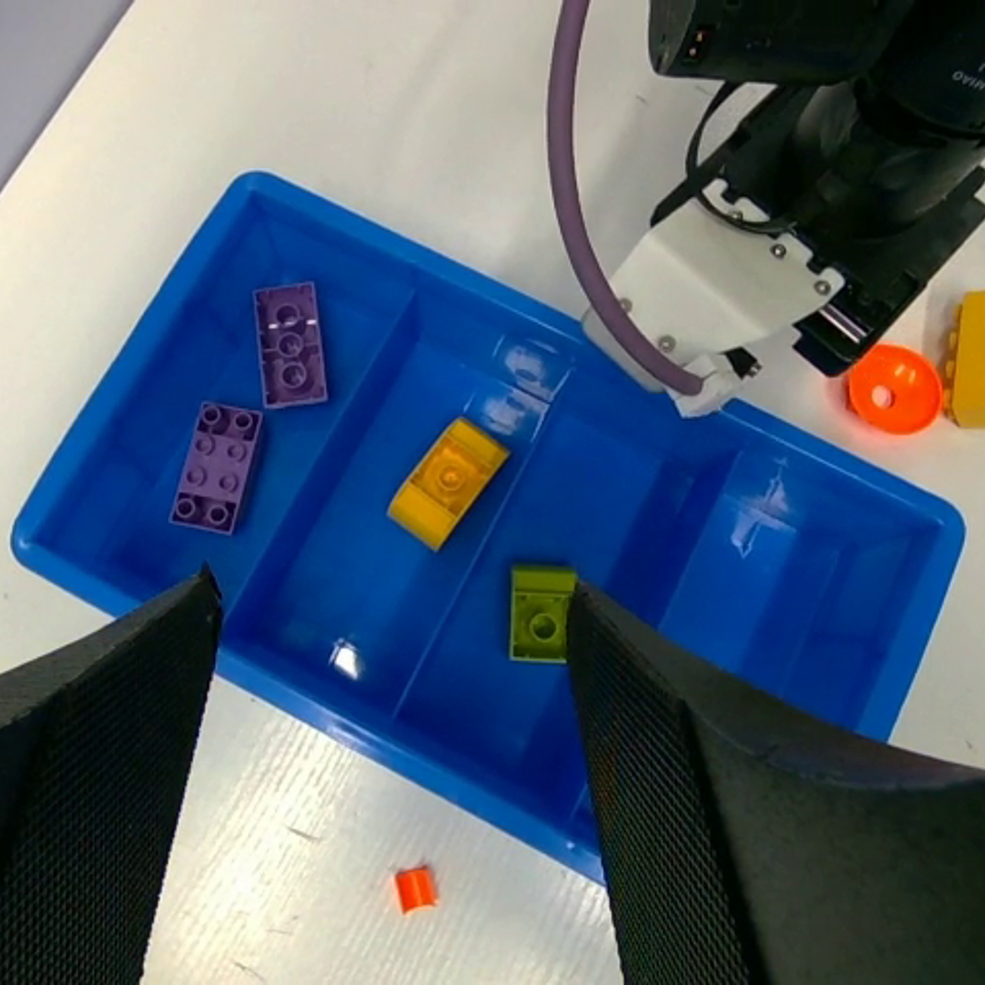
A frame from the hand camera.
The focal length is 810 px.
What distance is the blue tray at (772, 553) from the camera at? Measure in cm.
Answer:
40.4 centimeters
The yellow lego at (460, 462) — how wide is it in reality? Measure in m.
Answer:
0.031 meters
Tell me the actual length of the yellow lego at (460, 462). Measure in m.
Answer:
0.060 meters
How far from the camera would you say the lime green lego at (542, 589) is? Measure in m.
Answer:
0.380 meters
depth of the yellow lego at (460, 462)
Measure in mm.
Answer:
394 millimeters
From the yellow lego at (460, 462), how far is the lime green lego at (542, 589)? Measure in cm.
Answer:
7.3 centimeters
